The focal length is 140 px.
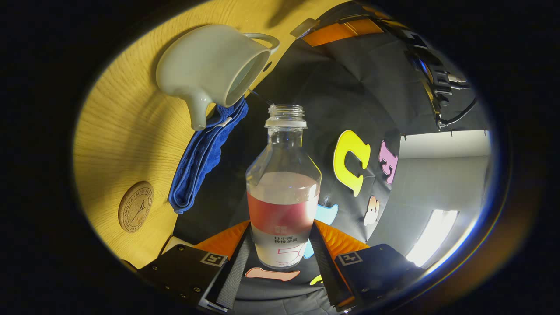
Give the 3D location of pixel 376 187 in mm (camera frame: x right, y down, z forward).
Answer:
(624, 192, 753)

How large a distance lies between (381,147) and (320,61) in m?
0.676

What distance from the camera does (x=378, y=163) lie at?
739 mm

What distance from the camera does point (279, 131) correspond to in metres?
0.092

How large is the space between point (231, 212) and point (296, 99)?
564mm

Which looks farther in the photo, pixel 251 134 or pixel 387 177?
pixel 387 177

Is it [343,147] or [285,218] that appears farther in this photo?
[343,147]

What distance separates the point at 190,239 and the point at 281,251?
1.557 ft

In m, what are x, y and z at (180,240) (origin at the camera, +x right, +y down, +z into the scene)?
(-0.334, 0.298, 0.299)

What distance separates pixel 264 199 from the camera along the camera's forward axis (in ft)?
0.285

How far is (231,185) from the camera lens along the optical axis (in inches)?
16.72

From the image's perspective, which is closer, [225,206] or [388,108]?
[225,206]

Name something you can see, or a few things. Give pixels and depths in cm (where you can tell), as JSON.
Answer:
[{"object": "coaster", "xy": [136, 206]}, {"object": "uncapped bottle", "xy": [283, 192], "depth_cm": 8.3}, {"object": "teapot", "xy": [210, 65]}]

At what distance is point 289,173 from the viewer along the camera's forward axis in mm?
88

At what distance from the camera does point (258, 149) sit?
1.541 feet

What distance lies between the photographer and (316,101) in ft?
1.851

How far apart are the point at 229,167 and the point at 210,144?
240 mm

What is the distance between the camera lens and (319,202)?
0.539 metres
